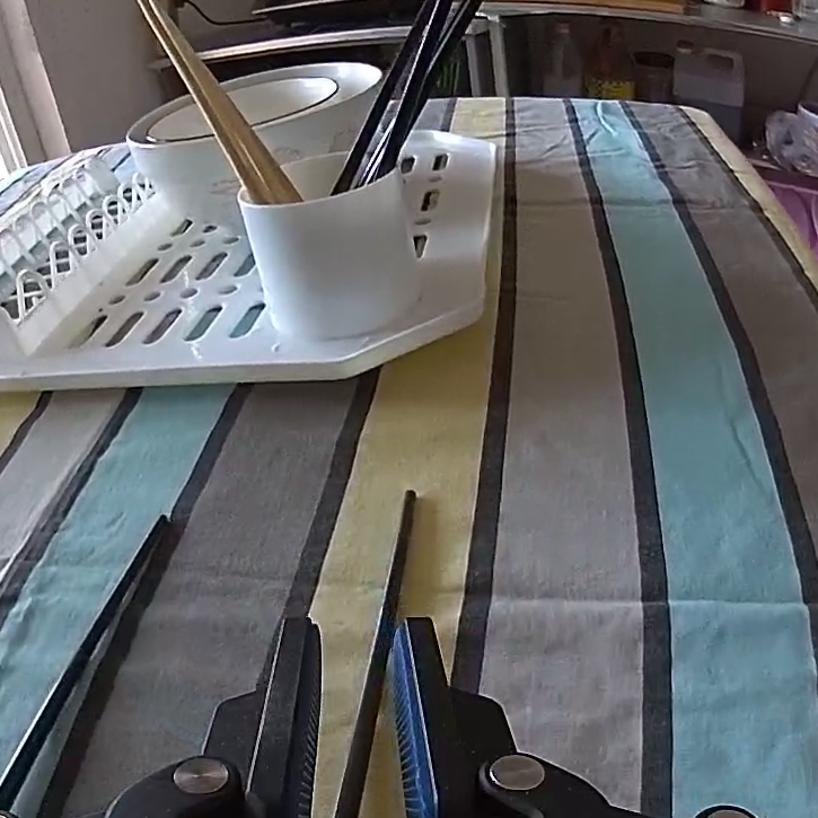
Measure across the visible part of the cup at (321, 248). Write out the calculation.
Actual size ≈ 6.3 cm
Edge pixels: (256, 262), (410, 231)
Apparent size = √((410 - 256)² + (262 - 231)²) = 157 px
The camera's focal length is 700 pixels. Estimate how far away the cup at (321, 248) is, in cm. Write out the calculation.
Distance from the camera = focal length × actual size / apparent size = 700 × 6.3 / 157 = 28.1 cm
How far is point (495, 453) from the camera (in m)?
0.237
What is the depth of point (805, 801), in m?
0.130
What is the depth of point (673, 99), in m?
1.238
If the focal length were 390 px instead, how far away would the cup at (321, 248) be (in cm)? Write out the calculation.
Distance from the camera = focal length × actual size / apparent size = 390 × 6.3 / 157 = 15.6 cm
